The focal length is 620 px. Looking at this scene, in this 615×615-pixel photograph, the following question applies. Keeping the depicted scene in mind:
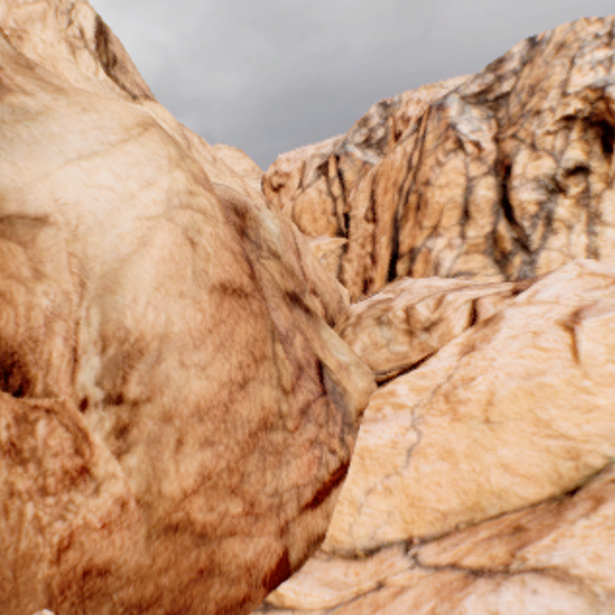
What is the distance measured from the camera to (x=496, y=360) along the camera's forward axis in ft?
35.6

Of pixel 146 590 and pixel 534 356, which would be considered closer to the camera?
pixel 146 590

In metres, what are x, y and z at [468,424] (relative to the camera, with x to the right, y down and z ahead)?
(2.61, 1.88, 10.32)

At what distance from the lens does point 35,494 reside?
20.3ft

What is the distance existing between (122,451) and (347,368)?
610 cm

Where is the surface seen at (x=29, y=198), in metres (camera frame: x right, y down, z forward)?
(-3.38, -1.34, 7.33)

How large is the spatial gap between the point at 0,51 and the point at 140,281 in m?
3.92

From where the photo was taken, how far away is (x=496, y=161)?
23931 mm

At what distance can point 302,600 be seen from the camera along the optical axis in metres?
9.01

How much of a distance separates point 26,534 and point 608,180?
2121cm

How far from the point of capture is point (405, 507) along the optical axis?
9891 mm

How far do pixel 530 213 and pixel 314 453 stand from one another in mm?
16037

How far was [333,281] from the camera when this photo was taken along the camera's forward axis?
61.0 ft

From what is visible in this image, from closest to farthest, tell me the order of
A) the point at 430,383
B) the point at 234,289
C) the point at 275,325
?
1. the point at 234,289
2. the point at 275,325
3. the point at 430,383

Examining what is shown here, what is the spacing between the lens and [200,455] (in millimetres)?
7665

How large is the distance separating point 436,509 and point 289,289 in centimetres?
486

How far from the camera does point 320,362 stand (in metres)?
11.0

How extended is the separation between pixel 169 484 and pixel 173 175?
4.03m

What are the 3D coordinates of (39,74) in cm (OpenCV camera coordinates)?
(-379, -330, 842)

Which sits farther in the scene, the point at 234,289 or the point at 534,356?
the point at 534,356

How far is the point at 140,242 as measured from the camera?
24.7 ft

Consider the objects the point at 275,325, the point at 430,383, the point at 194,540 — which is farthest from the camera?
the point at 430,383

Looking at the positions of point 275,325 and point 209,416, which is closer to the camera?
point 209,416
